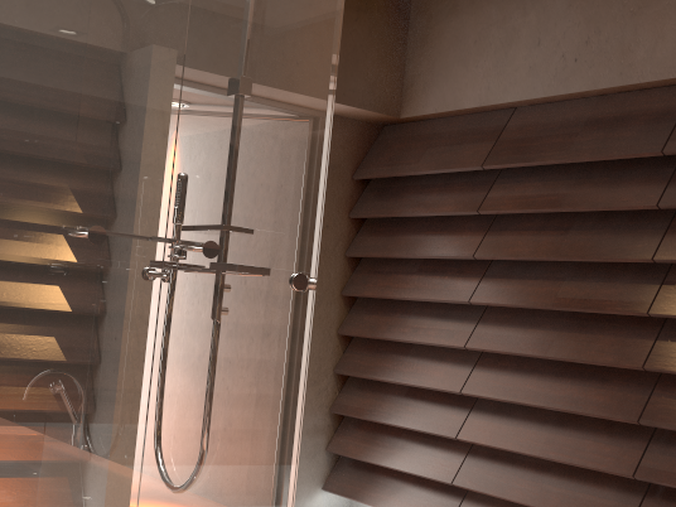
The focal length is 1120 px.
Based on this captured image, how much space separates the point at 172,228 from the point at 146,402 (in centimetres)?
39

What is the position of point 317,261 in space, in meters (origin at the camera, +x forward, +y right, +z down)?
(2.78, -0.05, 0.02)

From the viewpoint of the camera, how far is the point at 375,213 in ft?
17.3

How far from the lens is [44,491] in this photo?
242cm

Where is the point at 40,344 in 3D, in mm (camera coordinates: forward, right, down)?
(2415, -616, 192)

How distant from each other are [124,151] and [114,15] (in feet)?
0.96

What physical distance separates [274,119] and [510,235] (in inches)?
80.1

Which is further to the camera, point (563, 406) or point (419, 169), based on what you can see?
point (419, 169)

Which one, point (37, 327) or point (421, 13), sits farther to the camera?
point (421, 13)

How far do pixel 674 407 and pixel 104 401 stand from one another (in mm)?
2050

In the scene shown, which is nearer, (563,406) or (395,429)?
(563,406)

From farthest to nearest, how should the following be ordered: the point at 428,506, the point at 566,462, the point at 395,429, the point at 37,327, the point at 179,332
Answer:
the point at 395,429 > the point at 428,506 > the point at 566,462 > the point at 179,332 > the point at 37,327

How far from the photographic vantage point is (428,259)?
507 cm

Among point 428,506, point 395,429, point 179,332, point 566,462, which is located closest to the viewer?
point 179,332

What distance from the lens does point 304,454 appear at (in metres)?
5.35

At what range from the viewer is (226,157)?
2.64m

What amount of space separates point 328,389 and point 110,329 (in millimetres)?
3005

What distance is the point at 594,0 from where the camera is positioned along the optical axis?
4.32 meters

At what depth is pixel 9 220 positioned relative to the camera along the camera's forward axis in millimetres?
2380

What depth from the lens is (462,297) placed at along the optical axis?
4682 millimetres

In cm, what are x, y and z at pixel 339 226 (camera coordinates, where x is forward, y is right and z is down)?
(546, 1, -13)

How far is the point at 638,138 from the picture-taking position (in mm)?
3981

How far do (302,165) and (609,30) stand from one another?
1.96 meters
